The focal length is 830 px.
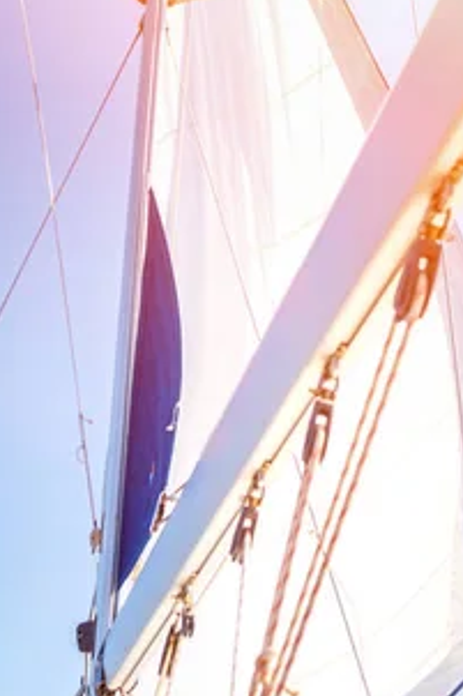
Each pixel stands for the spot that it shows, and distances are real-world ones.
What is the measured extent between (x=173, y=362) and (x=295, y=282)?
248 centimetres

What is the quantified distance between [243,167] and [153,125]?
3.91ft

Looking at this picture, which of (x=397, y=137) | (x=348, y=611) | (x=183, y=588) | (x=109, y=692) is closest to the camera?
(x=397, y=137)

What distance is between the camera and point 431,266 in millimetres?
1599

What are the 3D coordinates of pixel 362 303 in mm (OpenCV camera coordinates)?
(280, -98, 1792)

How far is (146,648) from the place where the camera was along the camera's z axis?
3559 millimetres

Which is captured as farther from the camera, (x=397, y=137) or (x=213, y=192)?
(x=213, y=192)

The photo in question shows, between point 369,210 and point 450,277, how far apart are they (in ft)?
11.5

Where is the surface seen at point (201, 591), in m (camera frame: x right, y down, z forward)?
(-0.11, 0.87, 3.22)

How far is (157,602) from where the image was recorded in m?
3.12

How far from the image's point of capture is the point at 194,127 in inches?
220

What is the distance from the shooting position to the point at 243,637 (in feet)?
16.2

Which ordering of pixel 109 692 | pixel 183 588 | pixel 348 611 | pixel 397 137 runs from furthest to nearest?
pixel 348 611, pixel 109 692, pixel 183 588, pixel 397 137

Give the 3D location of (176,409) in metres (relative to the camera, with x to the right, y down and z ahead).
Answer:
(-0.28, 0.30, 4.30)

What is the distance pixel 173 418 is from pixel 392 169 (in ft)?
9.43

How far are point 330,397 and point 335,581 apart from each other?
3.19 metres

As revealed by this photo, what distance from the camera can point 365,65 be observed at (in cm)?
576

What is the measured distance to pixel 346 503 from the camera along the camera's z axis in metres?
1.74

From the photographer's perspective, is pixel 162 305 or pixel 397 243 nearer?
pixel 397 243

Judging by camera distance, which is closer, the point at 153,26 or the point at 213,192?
the point at 153,26

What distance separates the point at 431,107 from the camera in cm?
141

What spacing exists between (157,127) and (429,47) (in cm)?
341

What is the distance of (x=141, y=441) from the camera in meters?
4.14
